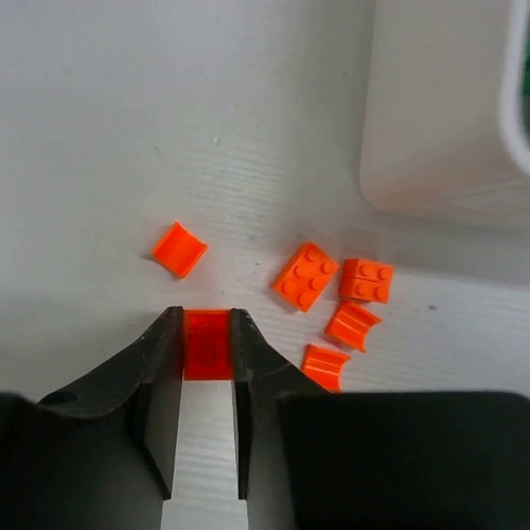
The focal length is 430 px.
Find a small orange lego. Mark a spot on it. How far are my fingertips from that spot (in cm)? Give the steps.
Where the fingertips would meet: at (213, 318), depth ~ 14.9 cm
Small orange lego: at (310, 269), depth ~ 16.9 cm
Forward = object depth - fingertip depth = 16.9 - 14.9 = 2.0 cm
Right of the fingertips ~ 3.7 cm
Down from the fingertips ~ -1.7 cm
Distance = sqrt(forward**2 + right**2 + down**2) = sqrt(2.0**2 + 3.7**2 + (-1.7)**2) = 4.5 cm
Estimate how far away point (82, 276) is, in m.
0.162
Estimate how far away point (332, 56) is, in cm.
17.9
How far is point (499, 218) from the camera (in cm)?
15.9
